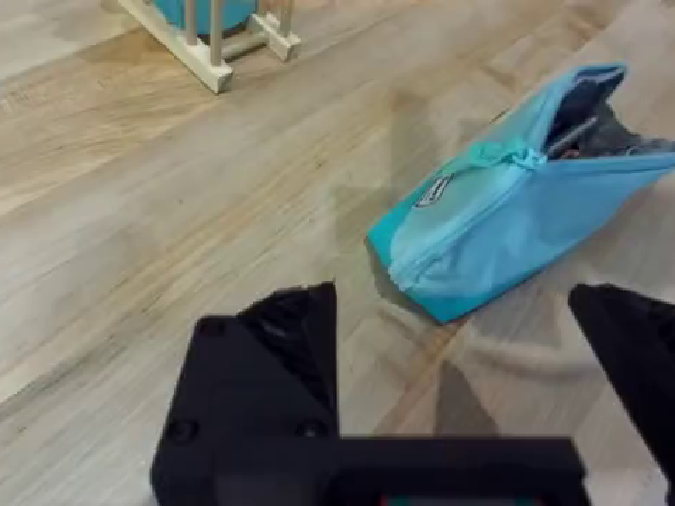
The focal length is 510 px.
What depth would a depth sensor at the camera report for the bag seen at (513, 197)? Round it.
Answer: 27cm.
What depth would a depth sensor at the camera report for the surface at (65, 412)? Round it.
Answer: 24cm.
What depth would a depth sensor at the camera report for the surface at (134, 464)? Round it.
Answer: 24cm.
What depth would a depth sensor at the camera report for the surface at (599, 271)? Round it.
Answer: 37cm.
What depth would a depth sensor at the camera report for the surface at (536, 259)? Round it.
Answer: 33cm.
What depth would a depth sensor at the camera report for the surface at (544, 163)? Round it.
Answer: 27cm.
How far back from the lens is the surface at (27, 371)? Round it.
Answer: 25cm.
